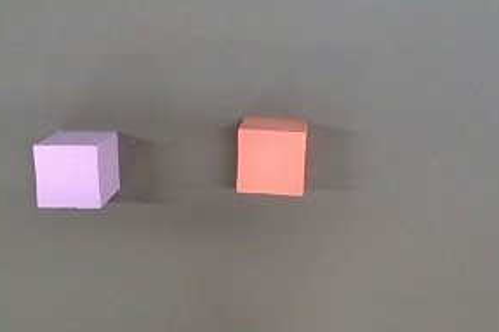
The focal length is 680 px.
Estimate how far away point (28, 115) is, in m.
0.67
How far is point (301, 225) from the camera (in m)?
0.68
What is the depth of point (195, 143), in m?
0.67
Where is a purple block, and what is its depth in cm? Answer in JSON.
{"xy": [73, 162], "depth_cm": 61.2}
